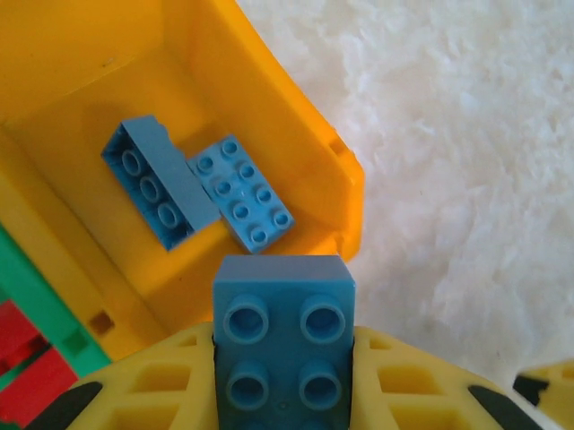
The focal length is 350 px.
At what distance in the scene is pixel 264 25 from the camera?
0.236 metres

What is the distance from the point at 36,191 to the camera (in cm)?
15.0

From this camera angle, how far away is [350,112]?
0.247 metres

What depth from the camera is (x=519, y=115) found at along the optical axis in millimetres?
294

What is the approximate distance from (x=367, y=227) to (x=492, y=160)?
0.129 meters

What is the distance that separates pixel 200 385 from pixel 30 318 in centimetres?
8.2

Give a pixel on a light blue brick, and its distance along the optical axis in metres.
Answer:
(282, 345), 0.077 metres

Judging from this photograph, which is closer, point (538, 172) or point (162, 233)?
point (162, 233)

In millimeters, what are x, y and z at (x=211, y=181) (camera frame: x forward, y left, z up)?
(190, 38, 20)

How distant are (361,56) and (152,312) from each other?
22.2 cm

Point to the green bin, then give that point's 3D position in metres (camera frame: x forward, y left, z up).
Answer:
[27,296], at (0.112, 0.082, -0.025)

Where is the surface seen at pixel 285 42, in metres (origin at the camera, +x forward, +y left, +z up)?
(0.239, -0.003, 0.120)

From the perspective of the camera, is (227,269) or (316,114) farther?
(316,114)

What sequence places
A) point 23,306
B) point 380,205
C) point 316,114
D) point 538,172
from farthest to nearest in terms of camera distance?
point 538,172 > point 380,205 > point 316,114 > point 23,306

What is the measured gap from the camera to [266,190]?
0.196 m

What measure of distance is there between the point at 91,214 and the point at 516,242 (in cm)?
30.2

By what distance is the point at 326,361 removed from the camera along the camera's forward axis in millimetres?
78

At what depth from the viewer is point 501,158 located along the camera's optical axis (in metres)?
0.283

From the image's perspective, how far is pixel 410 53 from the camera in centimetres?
26.9
